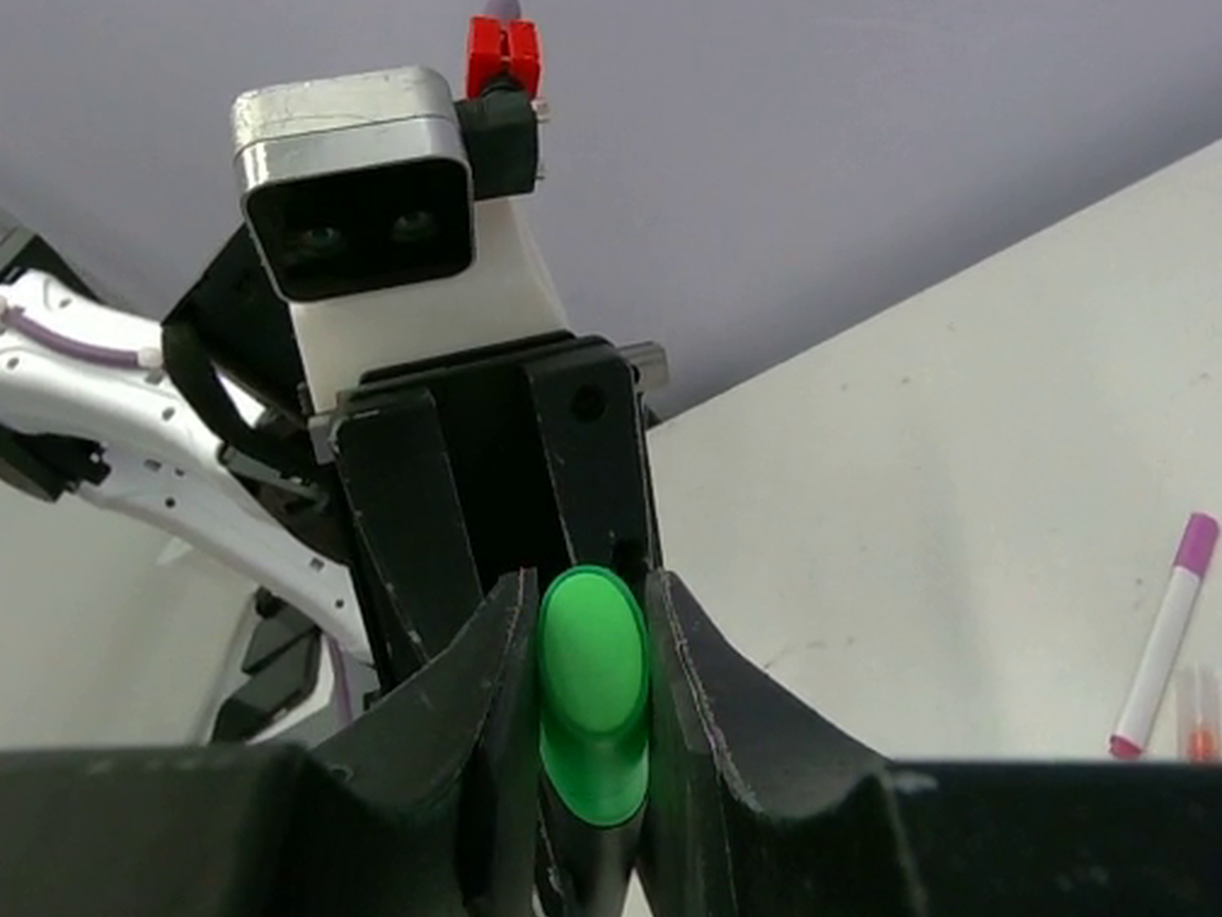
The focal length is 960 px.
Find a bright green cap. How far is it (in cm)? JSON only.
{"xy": [594, 666], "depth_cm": 12.2}
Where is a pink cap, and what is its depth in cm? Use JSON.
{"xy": [1201, 535], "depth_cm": 43.7}
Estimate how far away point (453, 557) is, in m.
0.188
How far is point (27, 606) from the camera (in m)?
1.134
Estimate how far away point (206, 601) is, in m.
1.050
